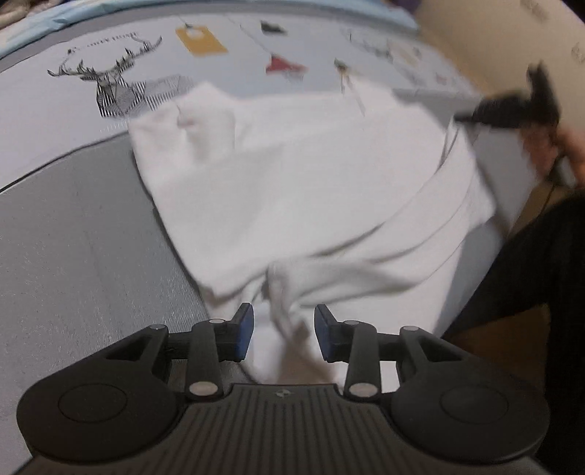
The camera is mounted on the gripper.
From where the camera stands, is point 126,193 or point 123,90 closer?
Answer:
Point 126,193.
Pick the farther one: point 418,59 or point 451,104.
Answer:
Point 418,59.
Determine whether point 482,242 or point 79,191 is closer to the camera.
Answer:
Point 79,191.
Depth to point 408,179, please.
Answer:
~0.307 m.
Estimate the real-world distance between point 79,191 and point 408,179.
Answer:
~0.357 m.
